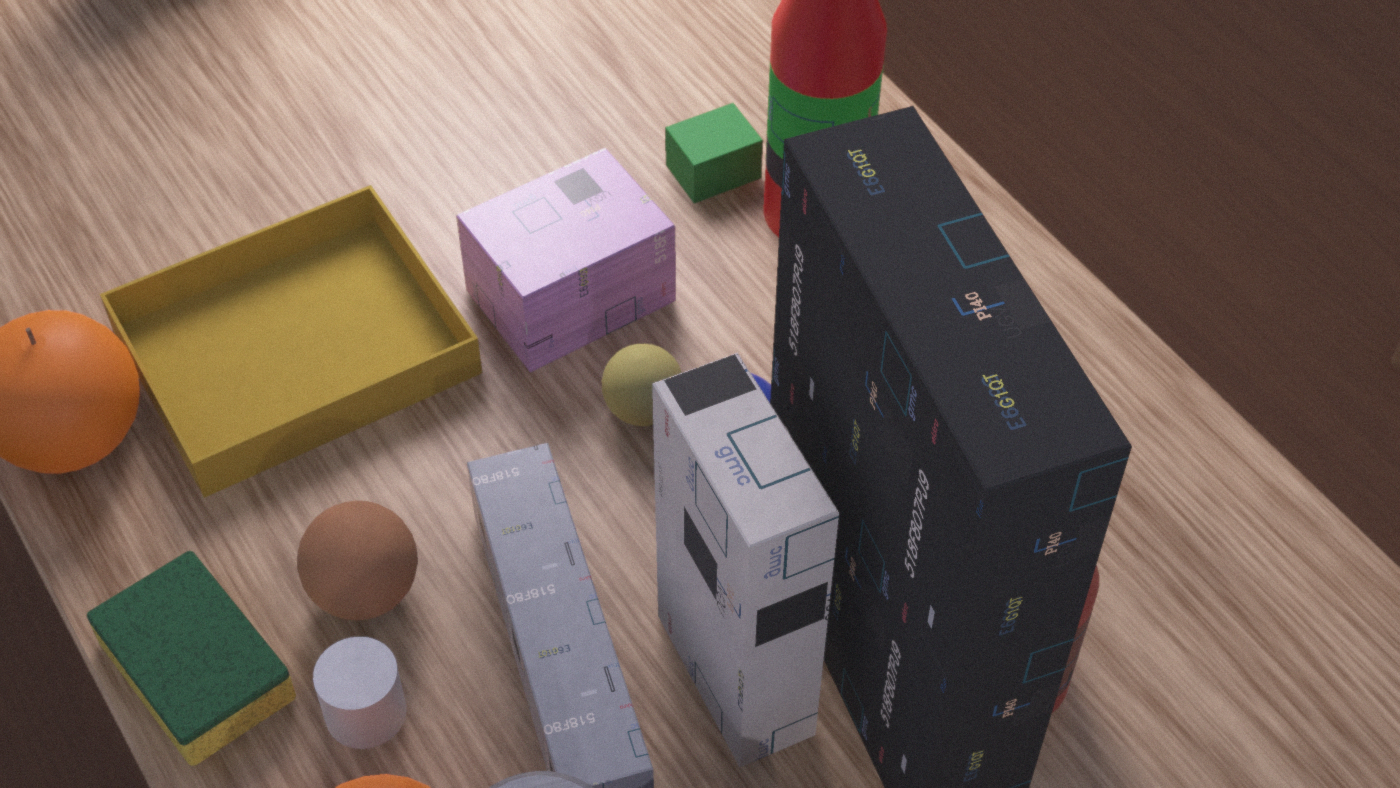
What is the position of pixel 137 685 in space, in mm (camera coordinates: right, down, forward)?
(-258, 134, 877)

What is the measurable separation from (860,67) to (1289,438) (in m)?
1.35

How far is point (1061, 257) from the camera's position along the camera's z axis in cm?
107.9

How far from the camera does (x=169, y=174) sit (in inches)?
43.99

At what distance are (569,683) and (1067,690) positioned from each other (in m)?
0.24

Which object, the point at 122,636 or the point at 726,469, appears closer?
the point at 726,469

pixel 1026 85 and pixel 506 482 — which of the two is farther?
pixel 1026 85

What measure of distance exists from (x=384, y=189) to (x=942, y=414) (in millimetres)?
537

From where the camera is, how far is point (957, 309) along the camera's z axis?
2.269 ft

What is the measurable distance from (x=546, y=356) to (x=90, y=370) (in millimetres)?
233

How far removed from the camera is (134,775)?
190.7 cm

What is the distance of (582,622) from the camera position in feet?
2.86

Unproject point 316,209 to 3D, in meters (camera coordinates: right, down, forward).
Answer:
(-0.213, -0.102, 1.060)

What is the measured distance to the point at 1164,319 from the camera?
228.7cm

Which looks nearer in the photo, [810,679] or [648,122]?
[810,679]

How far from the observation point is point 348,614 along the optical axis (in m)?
0.90

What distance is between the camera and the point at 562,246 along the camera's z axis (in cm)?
100.0
